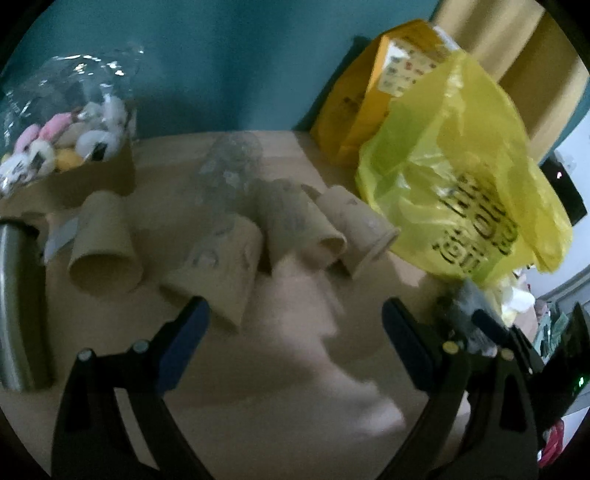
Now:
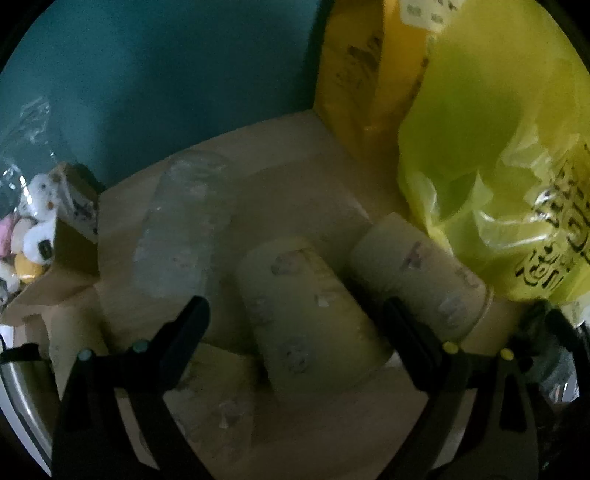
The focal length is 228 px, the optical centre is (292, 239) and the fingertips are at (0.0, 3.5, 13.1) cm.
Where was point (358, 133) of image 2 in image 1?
[335, 149]
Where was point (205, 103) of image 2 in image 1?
[247, 107]
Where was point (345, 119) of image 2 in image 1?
[329, 140]
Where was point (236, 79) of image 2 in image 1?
[273, 99]
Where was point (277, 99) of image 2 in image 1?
[290, 119]
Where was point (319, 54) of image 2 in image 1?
[326, 98]
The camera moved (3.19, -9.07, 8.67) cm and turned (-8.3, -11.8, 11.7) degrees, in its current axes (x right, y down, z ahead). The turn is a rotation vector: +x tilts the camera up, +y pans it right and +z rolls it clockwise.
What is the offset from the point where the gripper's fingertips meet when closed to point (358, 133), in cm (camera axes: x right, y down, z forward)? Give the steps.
Same point in image 1: (335, 149)
Lens distortion: large, but it has little effect on this depth
Corrected for the turn = (335, 149) rotated by (8.3, 11.8, -11.7) degrees = (365, 88)
Disparity in y = 88 - 133 = -45 px
Pixels from centre = 88 - 239 = -151 px
Depth = (focal length * move down - pixels from centre * move ahead) / disparity = (228 * (-9.07) - (-151) * 8.67) / (-45) = (-2067.96 - (-1309.17)) / (-45) = -758.79 / (-45) = 16.9 cm
Right of the camera ≈ 5.5 cm
Down from the camera ≈ -8.8 cm
From the fingertips = (right, down, depth) - fingertips = (5.5, -8.8, 16.9) - (0.0, 3.5, 13.1) = (5.5, -12.3, 3.8) cm
If I closed now, would that point be between the fingertips? no
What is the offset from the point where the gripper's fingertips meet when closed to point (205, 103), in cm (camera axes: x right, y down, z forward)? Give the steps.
Same point in image 1: (247, 107)
Lens distortion: large, but it has little effect on this depth
Corrected for the turn = (247, 107) rotated by (8.3, 11.8, -11.7) degrees = (261, 72)
Disparity in x = 261 - 205 = 56 px
Pixels from centre = 261 - 292 = -31 px
Depth = (focal length * move right - pixels from centre * move ahead) / disparity = (228 * 3.19 - (-31) * 8.67) / 56 = (727.32 - (-268.77)) / 56 = 996.09 / 56 = 17.8 cm
Right of the camera ≈ -8.3 cm
Down from the camera ≈ -13.0 cm
From the fingertips = (right, down, depth) - fingertips = (-8.3, -13.0, 17.8) - (0.0, 3.5, 13.1) = (-8.3, -16.5, 4.7) cm
If I closed now, would that point be between the fingertips? no
